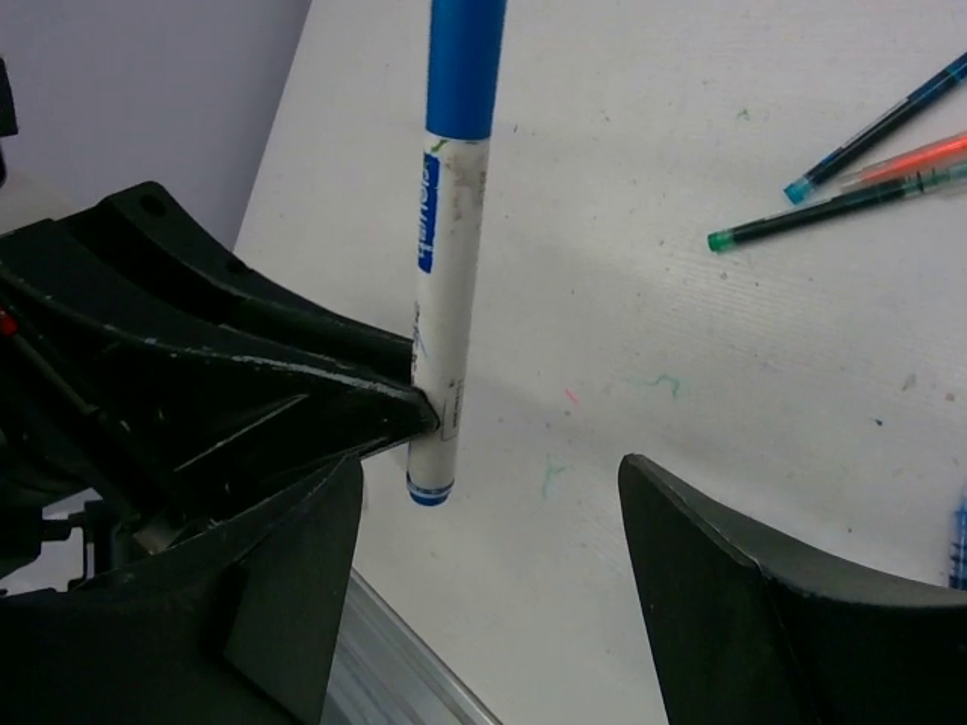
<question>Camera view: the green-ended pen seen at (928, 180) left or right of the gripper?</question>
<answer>Looks like right.</answer>
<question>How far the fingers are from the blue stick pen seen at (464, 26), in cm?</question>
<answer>approx 9.2 cm</answer>
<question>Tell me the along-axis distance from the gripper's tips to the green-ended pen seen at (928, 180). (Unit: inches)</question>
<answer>Around 5.5 in to go.</answer>
